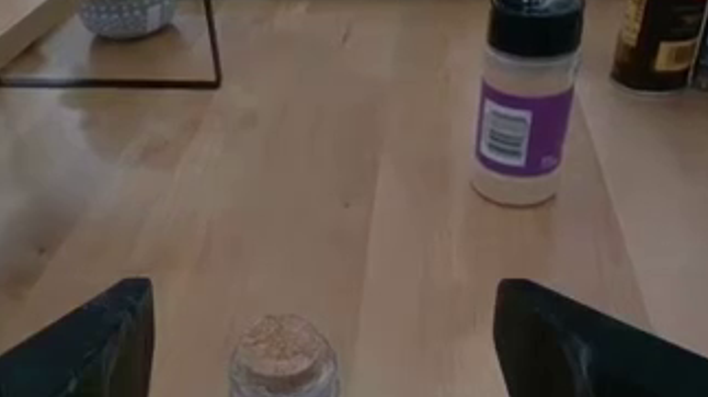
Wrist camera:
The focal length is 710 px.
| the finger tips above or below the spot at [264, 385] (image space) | above |
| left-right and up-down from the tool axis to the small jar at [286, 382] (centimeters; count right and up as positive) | -0.3, -8.7 |
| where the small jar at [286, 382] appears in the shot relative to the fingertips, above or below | below |
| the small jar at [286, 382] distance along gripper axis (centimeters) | 10.5 |
